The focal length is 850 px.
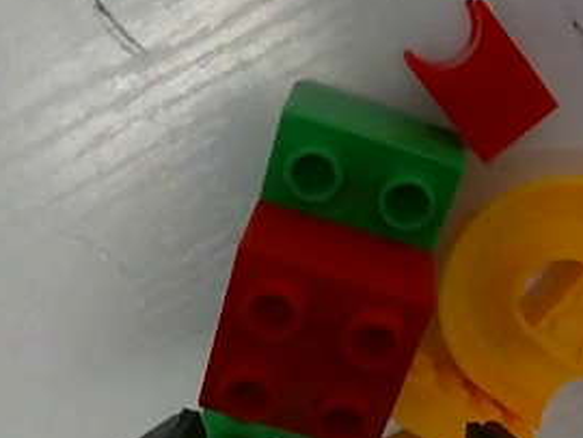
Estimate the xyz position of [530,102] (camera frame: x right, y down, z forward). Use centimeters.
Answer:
(4.2, -2.0, 14.8)

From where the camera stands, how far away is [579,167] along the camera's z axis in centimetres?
15.9

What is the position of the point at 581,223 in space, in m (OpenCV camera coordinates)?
(0.054, 0.001, 0.155)

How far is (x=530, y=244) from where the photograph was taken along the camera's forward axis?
6.14 inches

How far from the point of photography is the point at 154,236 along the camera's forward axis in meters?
0.170

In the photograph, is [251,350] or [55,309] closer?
[251,350]

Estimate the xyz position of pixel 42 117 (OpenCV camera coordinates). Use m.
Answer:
(-0.046, -0.018, 0.166)

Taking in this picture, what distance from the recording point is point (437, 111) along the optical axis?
0.158 metres

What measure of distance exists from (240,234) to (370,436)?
4.9 centimetres

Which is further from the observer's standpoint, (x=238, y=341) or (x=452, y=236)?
(x=452, y=236)

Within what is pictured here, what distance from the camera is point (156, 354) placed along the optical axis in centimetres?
17.6

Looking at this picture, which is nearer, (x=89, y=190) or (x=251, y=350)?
(x=251, y=350)

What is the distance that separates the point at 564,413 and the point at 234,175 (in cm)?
8.4

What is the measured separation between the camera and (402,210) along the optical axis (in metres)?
0.143

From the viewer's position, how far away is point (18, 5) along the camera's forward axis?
161 mm

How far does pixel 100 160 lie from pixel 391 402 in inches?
2.86

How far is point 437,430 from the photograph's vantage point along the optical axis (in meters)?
0.159

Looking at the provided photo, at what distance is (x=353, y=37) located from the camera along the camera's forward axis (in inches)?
6.18

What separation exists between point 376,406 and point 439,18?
0.070 m

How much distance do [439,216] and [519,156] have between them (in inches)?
1.06

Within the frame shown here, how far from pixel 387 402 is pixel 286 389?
0.017 meters
